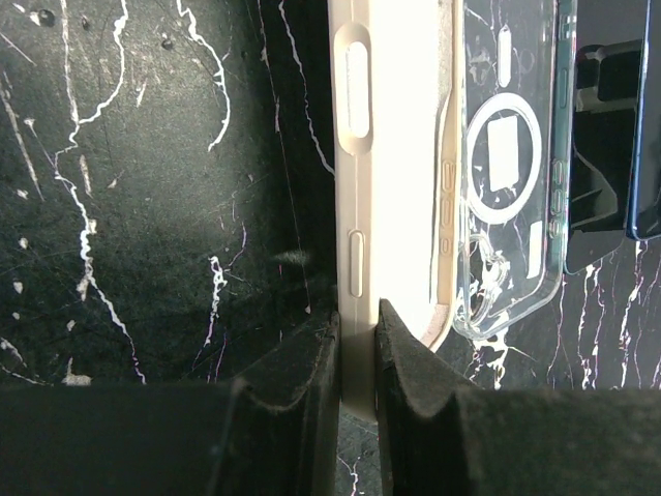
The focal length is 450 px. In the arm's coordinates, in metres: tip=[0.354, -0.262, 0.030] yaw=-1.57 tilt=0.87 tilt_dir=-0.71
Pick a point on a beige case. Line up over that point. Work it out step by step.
Beige case: pixel (353, 154)
Where the gripper would land: (335, 294)
Error right in the picture: about -0.012 m, ignoring height (the point only appears right of the landing spot because of the viewpoint)
Error up in the picture: about 0.050 m
Picture right, in the arm's axes = (cos(yaw), sin(yaw)) = (cos(-1.57), sin(-1.57)) = (0.001, -1.000)
Picture up, in the arm's axes = (-sin(yaw), cos(yaw)) = (1.000, 0.001)
Move = error right * picture right + error up * picture up = -0.012 * (0.001, -1.000) + 0.050 * (1.000, 0.001) = (0.050, 0.012) m
Goal = tip + move = (0.354, -0.262) + (0.050, 0.012) = (0.404, -0.250) m
Length of the move = sqrt(0.050^2 + 0.012^2) = 0.051 m
Lined up before moving (within 0.02 m)? 0.051 >= 0.02, so no
